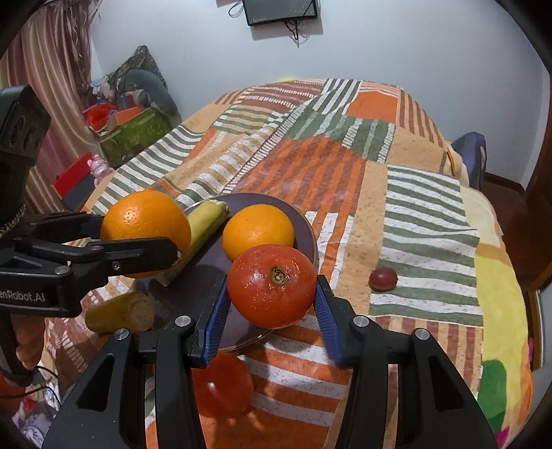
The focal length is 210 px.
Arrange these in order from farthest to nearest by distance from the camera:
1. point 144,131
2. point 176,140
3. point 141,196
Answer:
point 144,131 > point 176,140 > point 141,196

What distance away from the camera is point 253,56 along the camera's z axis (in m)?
1.002

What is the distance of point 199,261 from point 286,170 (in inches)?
7.21

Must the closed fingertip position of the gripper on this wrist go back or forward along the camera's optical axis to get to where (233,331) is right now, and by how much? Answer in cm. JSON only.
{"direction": "forward", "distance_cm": 2.2}

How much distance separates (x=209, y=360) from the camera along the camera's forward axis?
2.67 inches

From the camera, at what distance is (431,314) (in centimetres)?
13.7

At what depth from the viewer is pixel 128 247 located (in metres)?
0.094

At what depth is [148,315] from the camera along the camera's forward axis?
14.7 centimetres

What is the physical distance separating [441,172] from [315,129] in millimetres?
281

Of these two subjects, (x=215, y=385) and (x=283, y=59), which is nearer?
(x=215, y=385)

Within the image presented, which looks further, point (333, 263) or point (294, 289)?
point (333, 263)

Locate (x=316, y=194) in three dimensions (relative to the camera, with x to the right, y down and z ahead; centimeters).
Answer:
(5.9, -4.3, 26.4)

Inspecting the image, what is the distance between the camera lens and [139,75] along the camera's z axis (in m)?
1.042

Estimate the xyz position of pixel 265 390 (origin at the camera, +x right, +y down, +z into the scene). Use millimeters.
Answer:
(-3, 117, 123)

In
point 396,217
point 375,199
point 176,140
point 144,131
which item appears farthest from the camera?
point 144,131

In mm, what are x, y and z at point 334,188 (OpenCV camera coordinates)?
(83, -51, 261)

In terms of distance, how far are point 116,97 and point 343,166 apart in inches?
71.26

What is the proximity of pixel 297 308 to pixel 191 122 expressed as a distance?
534 mm

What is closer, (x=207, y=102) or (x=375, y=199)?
(x=375, y=199)

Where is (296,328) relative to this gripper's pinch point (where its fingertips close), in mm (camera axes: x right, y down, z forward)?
(20, 41, 24)

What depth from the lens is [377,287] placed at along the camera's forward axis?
0.170m

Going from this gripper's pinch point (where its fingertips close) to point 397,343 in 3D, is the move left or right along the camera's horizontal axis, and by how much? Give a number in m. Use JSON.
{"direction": "right", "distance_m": 0.048}

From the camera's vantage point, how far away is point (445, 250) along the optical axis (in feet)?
0.546

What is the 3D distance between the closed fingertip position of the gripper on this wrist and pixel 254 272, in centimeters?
3.6

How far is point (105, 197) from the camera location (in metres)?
0.346

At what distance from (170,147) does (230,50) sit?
1.100 metres

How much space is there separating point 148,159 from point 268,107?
30.7cm
